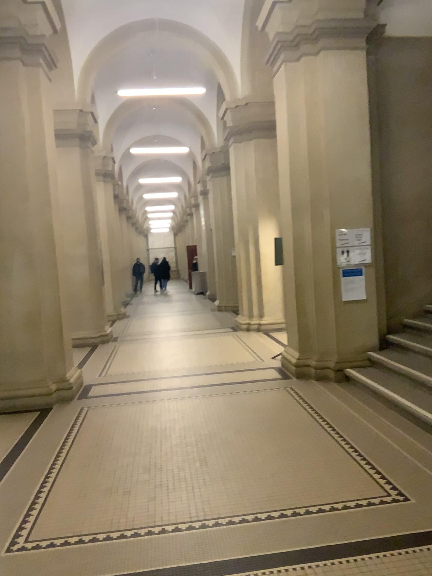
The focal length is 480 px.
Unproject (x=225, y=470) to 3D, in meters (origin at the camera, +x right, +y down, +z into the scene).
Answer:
(0.07, 1.39, 3.54)

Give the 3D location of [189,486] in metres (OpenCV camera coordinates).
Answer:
(-0.18, 1.41, 3.32)

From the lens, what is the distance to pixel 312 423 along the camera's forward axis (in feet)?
14.4

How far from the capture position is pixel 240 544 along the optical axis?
2.63 meters

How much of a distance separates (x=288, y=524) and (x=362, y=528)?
1.36ft

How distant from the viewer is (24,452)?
407 cm

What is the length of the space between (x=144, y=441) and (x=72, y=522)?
1281 mm

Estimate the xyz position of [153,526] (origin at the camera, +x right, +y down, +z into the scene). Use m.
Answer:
(-0.37, 1.45, 2.85)

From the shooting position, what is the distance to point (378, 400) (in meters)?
4.80

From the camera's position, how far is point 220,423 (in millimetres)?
4555

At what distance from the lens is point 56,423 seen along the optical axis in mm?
4785

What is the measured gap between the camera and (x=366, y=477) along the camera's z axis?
3.30 m

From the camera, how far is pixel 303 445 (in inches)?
154

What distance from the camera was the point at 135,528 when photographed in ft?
9.30
